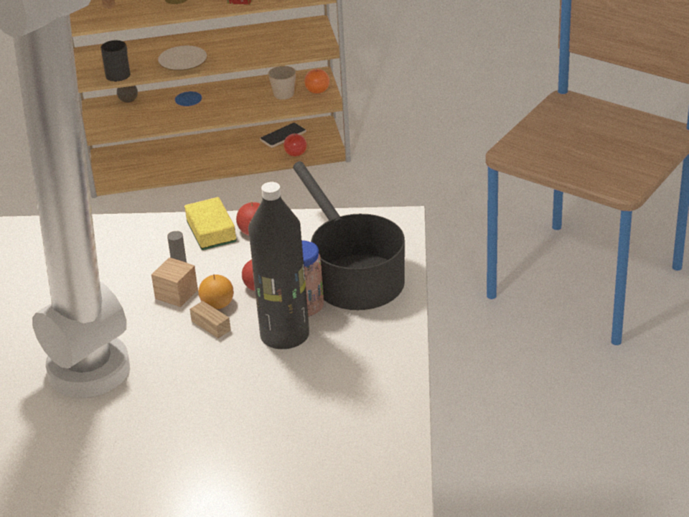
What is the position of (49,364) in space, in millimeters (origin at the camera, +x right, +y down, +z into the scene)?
(-503, 180, 2516)

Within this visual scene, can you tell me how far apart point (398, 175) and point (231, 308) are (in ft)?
6.54

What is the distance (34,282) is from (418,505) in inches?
36.18

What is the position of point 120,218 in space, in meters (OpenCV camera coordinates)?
(-0.443, -0.079, 2.917)

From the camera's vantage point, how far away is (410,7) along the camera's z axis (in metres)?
5.50

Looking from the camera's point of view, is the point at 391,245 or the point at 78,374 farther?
the point at 391,245

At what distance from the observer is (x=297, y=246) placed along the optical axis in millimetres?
2465

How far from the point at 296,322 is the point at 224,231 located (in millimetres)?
342

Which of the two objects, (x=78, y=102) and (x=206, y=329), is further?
(x=206, y=329)

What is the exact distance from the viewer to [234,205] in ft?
14.80

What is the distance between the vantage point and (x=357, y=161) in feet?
15.33

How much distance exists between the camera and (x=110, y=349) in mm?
2540

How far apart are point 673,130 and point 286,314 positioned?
171.4 centimetres

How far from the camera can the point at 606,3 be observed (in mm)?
3829

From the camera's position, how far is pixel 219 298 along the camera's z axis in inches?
103.78

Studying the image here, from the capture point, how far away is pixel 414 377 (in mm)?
2496

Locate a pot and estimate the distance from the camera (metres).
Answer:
(357, 250), 2.770 metres

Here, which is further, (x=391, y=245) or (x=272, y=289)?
(x=391, y=245)
